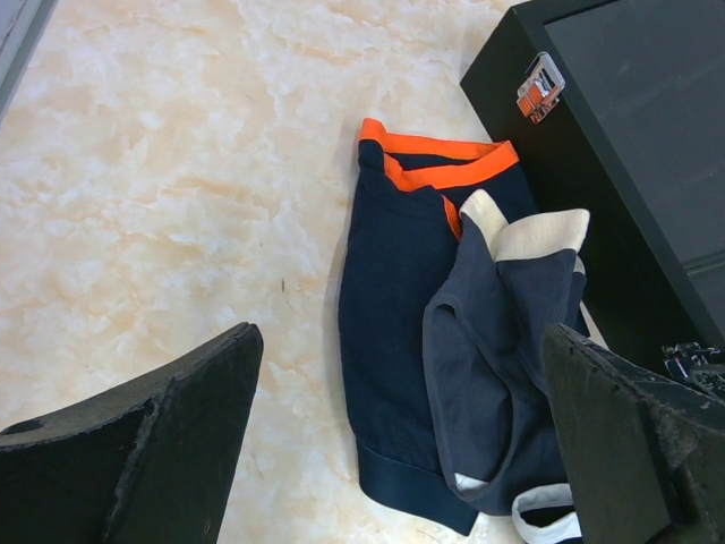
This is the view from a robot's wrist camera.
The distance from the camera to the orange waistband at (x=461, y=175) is 403 mm.
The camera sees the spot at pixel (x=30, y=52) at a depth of 368 mm.
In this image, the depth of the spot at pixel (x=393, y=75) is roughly 424 mm.
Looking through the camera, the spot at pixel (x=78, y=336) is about 332 mm away.
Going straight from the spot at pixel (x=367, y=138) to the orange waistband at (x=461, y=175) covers 86 mm.
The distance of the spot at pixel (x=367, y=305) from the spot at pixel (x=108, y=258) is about 180 mm.
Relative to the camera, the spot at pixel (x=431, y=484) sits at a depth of 329 mm.
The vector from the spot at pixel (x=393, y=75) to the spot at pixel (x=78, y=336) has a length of 315 mm.
